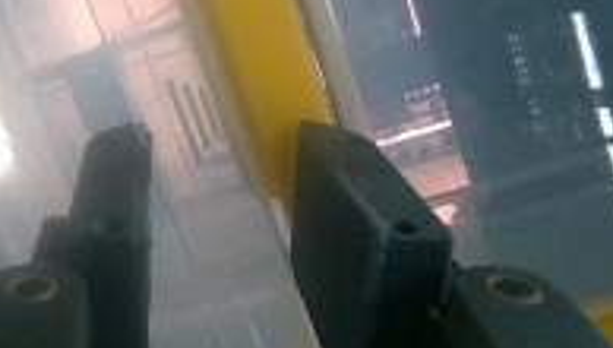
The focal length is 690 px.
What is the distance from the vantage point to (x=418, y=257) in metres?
0.08

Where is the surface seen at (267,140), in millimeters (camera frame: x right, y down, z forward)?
(-5, -4, 92)

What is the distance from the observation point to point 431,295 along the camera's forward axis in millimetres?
78

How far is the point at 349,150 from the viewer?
90 mm

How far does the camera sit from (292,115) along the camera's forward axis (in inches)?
3.60

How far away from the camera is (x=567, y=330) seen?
2.83 inches

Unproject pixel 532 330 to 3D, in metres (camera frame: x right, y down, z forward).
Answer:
(0.021, 0.015, 0.071)

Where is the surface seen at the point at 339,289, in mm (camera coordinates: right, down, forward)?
(3, 13, 84)

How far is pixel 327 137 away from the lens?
3.57 inches

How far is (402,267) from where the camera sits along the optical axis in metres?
0.08

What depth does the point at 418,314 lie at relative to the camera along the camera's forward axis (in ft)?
0.26

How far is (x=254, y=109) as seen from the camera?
9.0 centimetres
